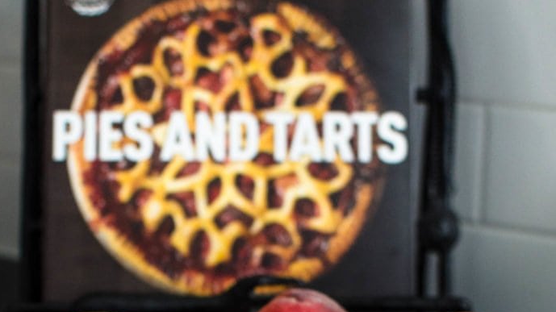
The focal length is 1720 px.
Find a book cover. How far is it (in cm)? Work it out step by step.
Pixel: (228, 121)
Endpoints: (44, 76), (410, 166)
Size in pixels = √((410 − 44)² + (166 − 76)²) = 377 px
Physical size ≈ 23.6 cm
Distance from the camera = focal length × physical size / size in pixels = 1720 × 23.6 / 377 = 107.7 cm
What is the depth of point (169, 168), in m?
1.08
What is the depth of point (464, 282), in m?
1.18
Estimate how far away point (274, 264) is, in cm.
107.7
